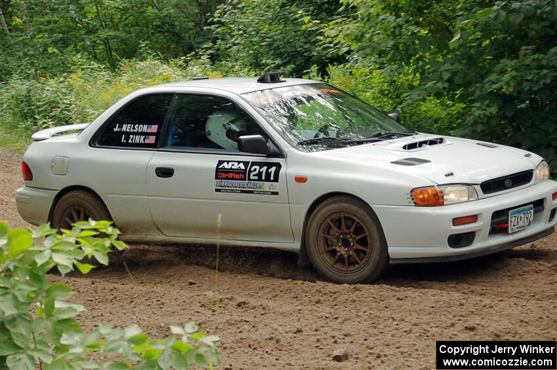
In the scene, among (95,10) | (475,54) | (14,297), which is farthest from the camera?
(95,10)

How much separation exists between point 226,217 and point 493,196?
90.0 inches

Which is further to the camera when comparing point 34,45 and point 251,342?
point 34,45

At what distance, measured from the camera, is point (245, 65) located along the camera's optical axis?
3018 cm

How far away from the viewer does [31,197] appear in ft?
46.8

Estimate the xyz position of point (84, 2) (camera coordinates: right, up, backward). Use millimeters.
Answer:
(-5401, 5064, -43078)

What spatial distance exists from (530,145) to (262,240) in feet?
19.4

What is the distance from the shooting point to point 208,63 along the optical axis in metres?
32.7

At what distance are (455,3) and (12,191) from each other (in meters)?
6.63

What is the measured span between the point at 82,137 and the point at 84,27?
1218 inches

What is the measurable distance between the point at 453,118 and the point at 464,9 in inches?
62.8

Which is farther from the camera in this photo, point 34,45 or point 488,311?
point 34,45

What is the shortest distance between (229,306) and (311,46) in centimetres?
1922

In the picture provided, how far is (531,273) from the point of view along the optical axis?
11.6 metres

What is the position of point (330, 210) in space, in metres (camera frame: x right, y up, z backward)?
(0.39, -0.19, -11.57)

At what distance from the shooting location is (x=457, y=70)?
17583mm

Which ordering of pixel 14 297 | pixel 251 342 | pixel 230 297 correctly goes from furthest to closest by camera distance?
1. pixel 230 297
2. pixel 251 342
3. pixel 14 297

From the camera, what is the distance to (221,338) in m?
9.07

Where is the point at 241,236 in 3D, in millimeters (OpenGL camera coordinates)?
(-299, -418, -12508)

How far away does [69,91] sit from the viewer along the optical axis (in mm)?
31253

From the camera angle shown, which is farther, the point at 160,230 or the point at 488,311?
the point at 160,230

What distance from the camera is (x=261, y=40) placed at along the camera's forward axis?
30.2 metres

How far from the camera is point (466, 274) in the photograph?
11868mm
